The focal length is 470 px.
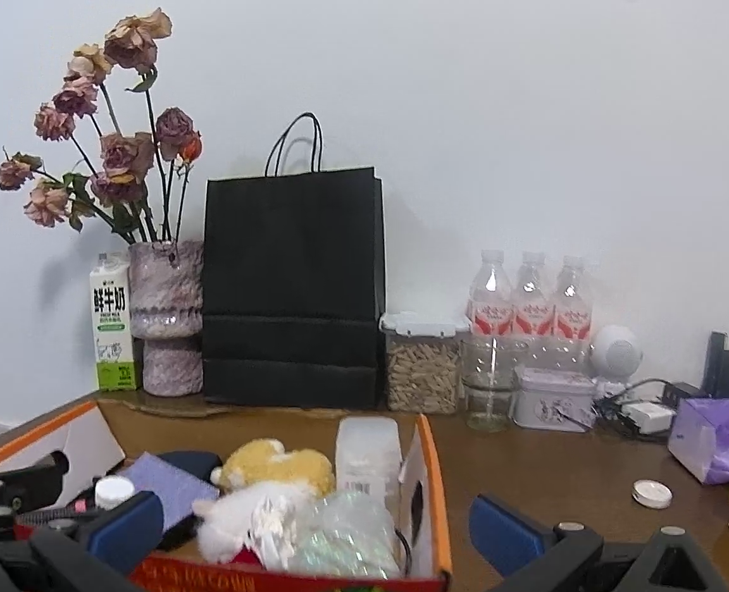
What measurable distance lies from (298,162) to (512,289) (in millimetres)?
387

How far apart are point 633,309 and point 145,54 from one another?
2.565ft

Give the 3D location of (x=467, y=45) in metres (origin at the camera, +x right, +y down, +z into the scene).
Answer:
(0.174, -0.418, 0.687)

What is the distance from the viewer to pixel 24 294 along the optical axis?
2.825 feet

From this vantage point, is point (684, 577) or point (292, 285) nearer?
point (684, 577)

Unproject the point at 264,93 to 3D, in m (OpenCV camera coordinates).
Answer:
(-0.159, -0.354, 0.745)

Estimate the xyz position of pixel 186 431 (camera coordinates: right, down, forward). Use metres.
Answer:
(-0.173, 0.128, 0.422)

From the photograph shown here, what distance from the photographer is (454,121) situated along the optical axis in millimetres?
703

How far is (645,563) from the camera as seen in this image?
66mm

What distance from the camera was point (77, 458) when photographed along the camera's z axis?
0.360 m

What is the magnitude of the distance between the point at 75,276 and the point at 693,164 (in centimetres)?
117.3

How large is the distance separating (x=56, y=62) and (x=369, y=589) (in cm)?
115.3

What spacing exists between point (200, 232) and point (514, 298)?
526 millimetres

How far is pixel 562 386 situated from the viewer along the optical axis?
0.575m

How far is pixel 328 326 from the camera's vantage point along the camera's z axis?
2.090 feet

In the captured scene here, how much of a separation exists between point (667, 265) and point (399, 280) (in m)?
0.454

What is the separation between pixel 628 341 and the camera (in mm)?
622

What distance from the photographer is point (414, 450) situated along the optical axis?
0.384 metres

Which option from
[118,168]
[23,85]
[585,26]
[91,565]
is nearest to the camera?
[91,565]

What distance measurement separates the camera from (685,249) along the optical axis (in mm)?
654

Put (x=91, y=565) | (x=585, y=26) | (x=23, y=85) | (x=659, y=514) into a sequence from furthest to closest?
(x=23, y=85)
(x=585, y=26)
(x=659, y=514)
(x=91, y=565)

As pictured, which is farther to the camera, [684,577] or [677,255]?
[677,255]
